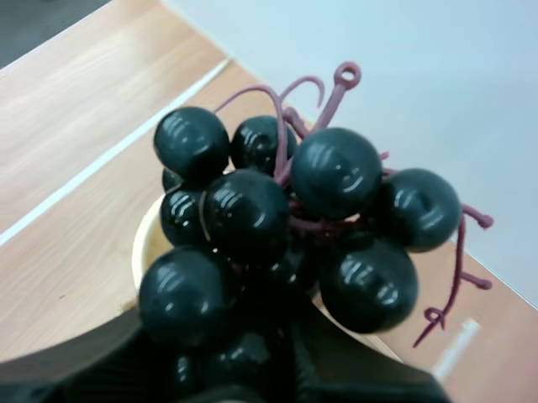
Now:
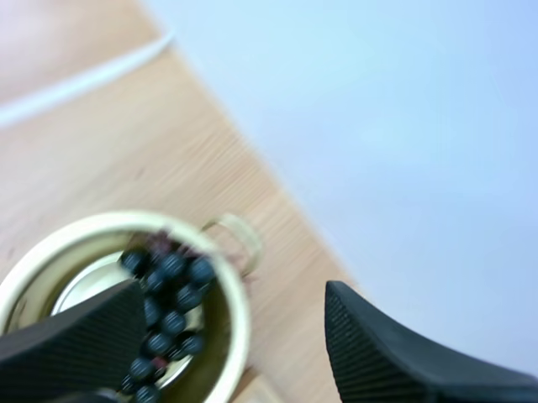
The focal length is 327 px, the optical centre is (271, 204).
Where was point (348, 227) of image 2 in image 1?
[425, 144]
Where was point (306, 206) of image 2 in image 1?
[384, 139]
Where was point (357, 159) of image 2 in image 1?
[411, 66]
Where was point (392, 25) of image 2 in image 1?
out of view
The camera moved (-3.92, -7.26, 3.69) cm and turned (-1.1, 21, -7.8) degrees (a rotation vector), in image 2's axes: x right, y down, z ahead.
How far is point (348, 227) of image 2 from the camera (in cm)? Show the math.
Match in image 1: (425, 144)
Lens distortion: small
Corrected for the turn = (425, 144) rotated by (1.1, -21, 7.8) degrees = (302, 155)
Disparity in y = 155 − 227 = -72 px
Pixels from centre = 155 − 204 = -49 px
Depth = (focal length × move down − pixels from centre × move ahead) / disparity = (327 × (-7.26) − (-49) × 3.69) / (-72) = (-2374.02 − (-180.81)) / (-72) = -2193.21 / (-72) = 30.5 cm
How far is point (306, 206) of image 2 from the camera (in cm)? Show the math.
Match in image 1: (384, 139)
Lens distortion: small
Corrected for the turn = (384, 139) rotated by (1.1, -21, 7.8) degrees = (268, 144)
Disparity in y = 144 − 206 = -62 px
Pixels from centre = 144 − 204 = -60 px
Depth = (focal length × move down − pixels from centre × move ahead) / disparity = (327 × (-7.26) − (-60) × 3.69) / (-62) = (-2374.02 − (-221.4)) / (-62) = -2152.62 / (-62) = 34.7 cm
